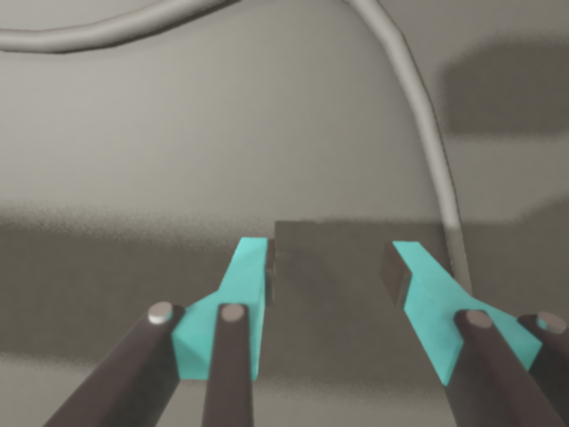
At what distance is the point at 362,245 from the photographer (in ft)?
0.38

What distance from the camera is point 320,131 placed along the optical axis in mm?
98

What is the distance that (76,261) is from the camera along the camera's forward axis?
11.8 cm

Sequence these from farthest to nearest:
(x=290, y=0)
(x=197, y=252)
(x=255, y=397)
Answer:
1. (x=255, y=397)
2. (x=197, y=252)
3. (x=290, y=0)

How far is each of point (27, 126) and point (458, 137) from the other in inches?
5.72

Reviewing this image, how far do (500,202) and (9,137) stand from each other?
0.18m

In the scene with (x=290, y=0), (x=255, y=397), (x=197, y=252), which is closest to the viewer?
(x=290, y=0)

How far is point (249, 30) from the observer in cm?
8.6

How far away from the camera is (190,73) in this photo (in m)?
0.09

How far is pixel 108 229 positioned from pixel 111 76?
5.5 centimetres

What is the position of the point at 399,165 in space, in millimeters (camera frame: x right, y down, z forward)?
(41, -17, 103)

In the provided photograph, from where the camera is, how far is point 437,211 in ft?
0.36

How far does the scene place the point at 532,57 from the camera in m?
0.09

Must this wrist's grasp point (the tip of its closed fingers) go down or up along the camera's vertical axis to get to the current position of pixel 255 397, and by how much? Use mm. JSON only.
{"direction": "down", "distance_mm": 82}

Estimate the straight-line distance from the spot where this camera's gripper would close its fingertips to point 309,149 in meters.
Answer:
0.04

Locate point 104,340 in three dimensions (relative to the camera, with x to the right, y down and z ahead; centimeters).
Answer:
(-8.4, 5.9, 13.5)

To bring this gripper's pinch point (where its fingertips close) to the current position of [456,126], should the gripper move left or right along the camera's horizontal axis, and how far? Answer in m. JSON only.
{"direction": "right", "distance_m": 0.043}

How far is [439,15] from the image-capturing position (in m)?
0.09

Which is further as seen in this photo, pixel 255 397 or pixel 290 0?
pixel 255 397

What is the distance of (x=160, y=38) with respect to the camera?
0.283ft

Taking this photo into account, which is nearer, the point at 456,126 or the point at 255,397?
the point at 456,126

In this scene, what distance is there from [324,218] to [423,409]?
13.1 cm

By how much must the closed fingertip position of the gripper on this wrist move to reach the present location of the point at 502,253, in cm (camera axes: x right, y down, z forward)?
(7.5, 0.2, 2.0)

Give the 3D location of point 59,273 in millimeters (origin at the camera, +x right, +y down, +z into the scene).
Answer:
(-94, 25, 120)

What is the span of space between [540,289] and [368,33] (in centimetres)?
12.9

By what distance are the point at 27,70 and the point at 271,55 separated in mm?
76
